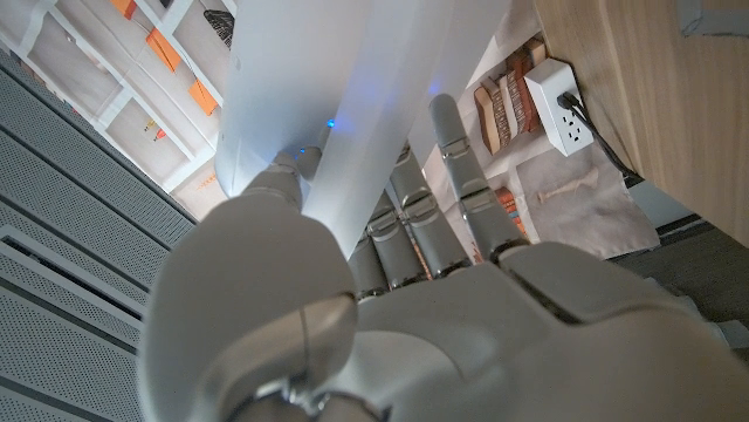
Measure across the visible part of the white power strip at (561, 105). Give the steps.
Actual span ≈ 15.0 cm
Opposite edges: (543, 62), (579, 149)
Span in the image = sqrt((579 - 543)^2 + (149 - 62)^2) = 94 px
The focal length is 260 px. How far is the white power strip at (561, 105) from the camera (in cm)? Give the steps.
Depth = focal length * actual span / span in the image = 260 * 15.0 / 94 = 41.5 cm
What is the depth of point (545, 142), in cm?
52.1
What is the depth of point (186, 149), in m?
0.608
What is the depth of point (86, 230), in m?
1.058
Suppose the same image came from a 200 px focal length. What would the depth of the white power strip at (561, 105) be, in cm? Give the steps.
Depth = focal length * actual span / span in the image = 200 * 15.0 / 94 = 31.9 cm
